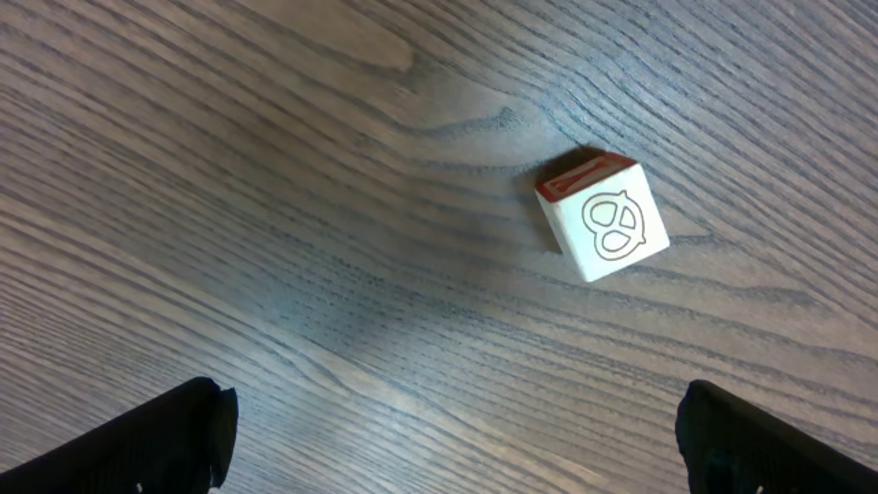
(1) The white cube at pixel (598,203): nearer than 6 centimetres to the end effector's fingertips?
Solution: no
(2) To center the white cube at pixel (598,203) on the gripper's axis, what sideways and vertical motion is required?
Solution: right 5.0 centimetres, then up 2.4 centimetres
